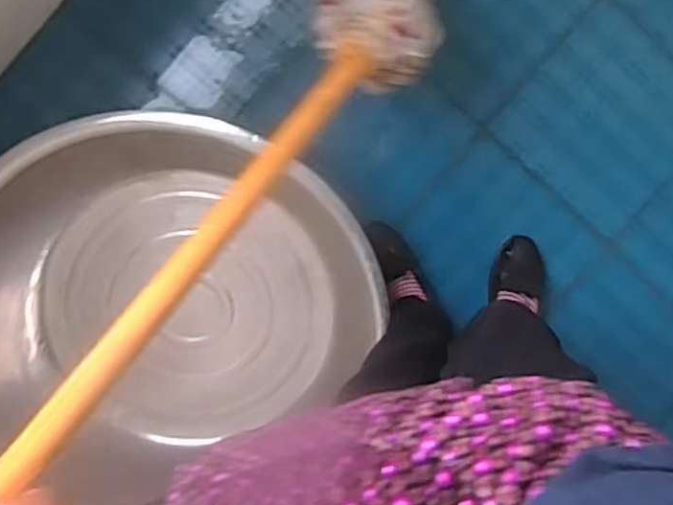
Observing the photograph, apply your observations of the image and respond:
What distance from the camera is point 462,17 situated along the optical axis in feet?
3.696

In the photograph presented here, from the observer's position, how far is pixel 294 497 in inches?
13.47

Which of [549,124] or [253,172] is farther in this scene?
[549,124]

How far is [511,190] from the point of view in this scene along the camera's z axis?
47.22 inches

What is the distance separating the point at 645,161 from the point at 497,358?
634 millimetres

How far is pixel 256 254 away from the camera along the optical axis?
1.243 metres

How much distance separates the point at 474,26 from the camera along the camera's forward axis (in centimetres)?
112.7

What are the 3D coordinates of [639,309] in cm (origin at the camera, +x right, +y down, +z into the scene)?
(53.1, 9.9, 120.4)

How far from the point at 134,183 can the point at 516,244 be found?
2.012ft

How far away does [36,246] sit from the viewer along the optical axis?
3.862 ft

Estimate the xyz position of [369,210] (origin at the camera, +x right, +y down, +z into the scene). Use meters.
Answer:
(0.060, -0.071, 1.219)

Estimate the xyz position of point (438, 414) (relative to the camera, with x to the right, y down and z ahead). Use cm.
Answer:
(4.6, 7.1, 31.8)

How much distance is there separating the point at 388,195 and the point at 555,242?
11.73 inches

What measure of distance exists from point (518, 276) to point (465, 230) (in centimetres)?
12.5

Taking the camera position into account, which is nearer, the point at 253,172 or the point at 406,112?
the point at 253,172

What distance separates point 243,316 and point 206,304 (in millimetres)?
62

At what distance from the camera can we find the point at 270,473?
0.353m

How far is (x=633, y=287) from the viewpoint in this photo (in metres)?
1.197

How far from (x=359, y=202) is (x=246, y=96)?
24.2cm

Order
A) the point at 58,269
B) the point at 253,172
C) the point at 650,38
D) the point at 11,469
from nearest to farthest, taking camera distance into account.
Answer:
the point at 11,469, the point at 253,172, the point at 650,38, the point at 58,269

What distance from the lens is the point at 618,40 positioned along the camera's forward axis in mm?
1126

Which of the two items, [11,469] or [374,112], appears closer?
[11,469]

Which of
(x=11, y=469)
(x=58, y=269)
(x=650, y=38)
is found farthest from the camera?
(x=58, y=269)
